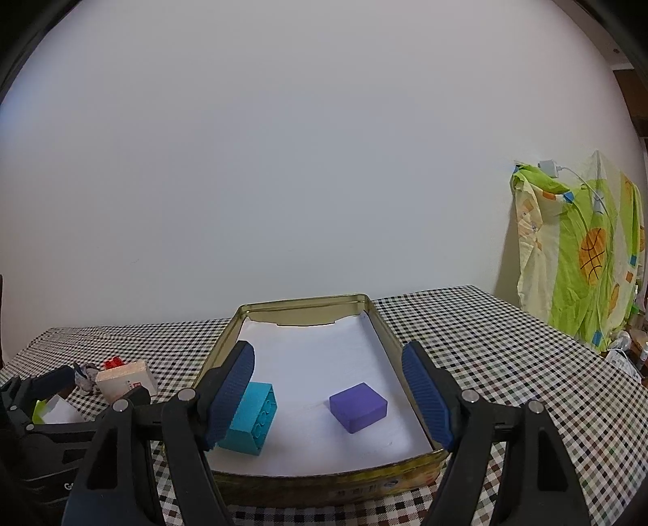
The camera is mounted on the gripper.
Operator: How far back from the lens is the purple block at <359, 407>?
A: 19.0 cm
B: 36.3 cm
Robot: A
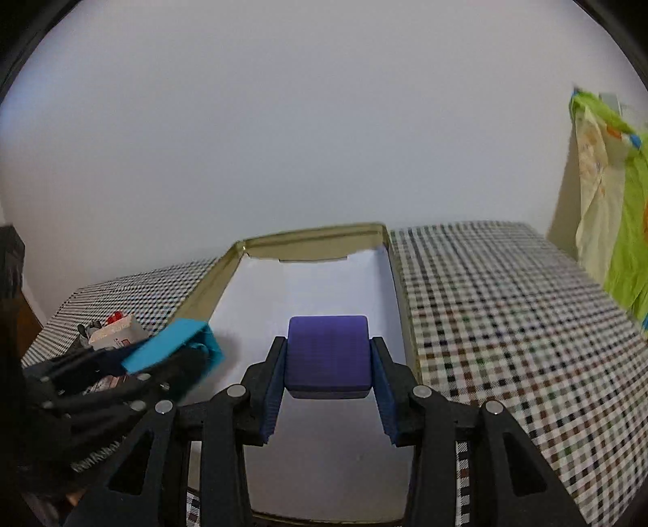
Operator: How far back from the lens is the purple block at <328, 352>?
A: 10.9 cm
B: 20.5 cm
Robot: A
